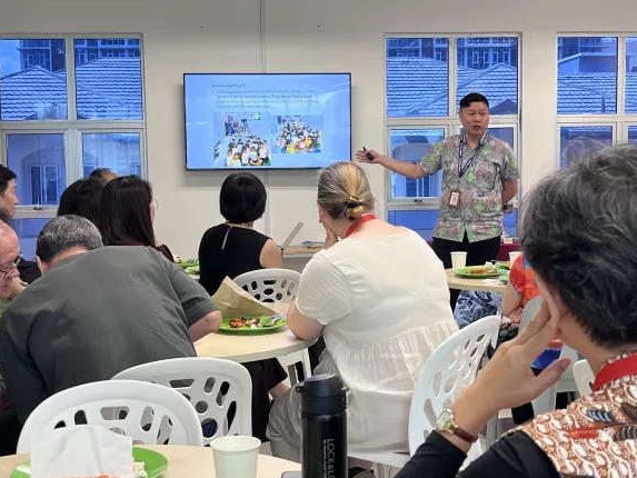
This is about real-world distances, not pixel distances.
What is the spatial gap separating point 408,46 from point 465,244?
2.11 meters

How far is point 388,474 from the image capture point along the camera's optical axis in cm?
272

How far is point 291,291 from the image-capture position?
3.85m

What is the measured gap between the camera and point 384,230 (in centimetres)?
233

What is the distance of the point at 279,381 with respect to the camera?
3199 millimetres

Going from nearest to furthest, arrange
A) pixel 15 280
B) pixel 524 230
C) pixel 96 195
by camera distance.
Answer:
pixel 524 230
pixel 15 280
pixel 96 195

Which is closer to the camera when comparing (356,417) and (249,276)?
(356,417)

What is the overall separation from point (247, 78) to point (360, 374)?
419 centimetres

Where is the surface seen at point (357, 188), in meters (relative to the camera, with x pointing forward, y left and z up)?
(2.46, -0.13, 0.17)

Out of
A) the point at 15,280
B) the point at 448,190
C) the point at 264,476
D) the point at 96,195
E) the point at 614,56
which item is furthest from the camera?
the point at 614,56

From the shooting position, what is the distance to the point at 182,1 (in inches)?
236

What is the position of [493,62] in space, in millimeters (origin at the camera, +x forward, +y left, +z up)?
(6339, -1555, 1570)

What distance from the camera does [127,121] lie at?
6.14 metres

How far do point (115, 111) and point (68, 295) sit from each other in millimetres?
4595

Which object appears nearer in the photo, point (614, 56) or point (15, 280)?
point (15, 280)

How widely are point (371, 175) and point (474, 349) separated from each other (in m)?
4.08

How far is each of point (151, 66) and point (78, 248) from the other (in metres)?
4.16

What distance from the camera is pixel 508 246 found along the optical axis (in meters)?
5.72

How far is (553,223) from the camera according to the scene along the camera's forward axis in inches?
35.9

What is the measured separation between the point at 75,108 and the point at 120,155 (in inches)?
21.5

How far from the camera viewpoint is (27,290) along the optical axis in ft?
6.21

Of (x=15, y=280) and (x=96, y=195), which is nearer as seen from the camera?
(x=15, y=280)

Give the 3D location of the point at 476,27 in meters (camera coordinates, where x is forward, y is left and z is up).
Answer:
(6.17, -1.37, 1.84)
